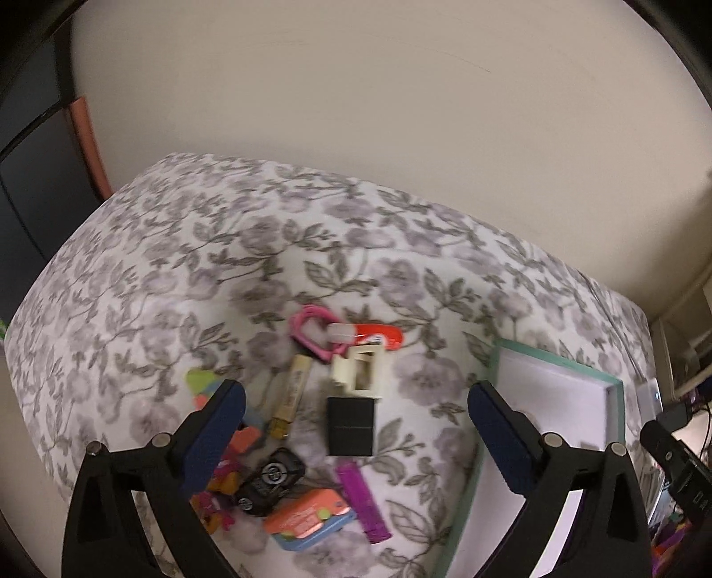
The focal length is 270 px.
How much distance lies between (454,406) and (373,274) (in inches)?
7.18

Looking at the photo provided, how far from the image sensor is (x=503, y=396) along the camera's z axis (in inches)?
9.90

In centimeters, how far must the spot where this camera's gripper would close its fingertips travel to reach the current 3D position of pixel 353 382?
11.3

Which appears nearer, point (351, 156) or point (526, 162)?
point (526, 162)

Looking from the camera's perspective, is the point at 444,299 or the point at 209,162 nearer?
the point at 444,299

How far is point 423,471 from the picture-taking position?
0.695 ft

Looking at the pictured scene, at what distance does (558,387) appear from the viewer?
0.843 feet

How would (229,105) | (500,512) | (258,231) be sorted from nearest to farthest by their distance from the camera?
(500,512) → (258,231) → (229,105)

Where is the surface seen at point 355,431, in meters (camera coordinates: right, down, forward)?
(0.001, 0.103, 0.207)

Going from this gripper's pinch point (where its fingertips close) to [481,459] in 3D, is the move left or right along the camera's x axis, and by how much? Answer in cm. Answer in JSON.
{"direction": "right", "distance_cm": 11.1}

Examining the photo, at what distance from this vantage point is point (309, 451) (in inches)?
8.61

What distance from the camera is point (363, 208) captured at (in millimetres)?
410

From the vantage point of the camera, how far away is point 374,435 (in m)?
0.207

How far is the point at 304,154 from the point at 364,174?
133mm

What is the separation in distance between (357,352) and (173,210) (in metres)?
0.425

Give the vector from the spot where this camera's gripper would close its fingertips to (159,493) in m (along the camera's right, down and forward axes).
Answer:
(-0.049, 0.013, -0.088)

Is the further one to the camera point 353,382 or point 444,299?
point 444,299

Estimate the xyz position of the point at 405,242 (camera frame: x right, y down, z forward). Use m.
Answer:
(0.071, -0.088, 0.373)

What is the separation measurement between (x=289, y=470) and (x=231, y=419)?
0.424ft

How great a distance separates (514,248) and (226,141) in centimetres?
65.8

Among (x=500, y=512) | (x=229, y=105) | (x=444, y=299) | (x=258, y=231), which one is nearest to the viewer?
(x=500, y=512)

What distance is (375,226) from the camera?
0.388 metres

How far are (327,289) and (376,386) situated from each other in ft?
0.447

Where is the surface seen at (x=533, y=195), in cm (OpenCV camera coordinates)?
(30.0, -18.5, 36.0)

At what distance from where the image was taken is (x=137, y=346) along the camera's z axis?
0.254 meters

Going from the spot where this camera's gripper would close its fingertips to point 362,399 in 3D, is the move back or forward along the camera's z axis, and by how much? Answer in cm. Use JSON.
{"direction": "forward", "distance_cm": 9.1}

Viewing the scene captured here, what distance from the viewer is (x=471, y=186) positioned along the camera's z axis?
40.1cm
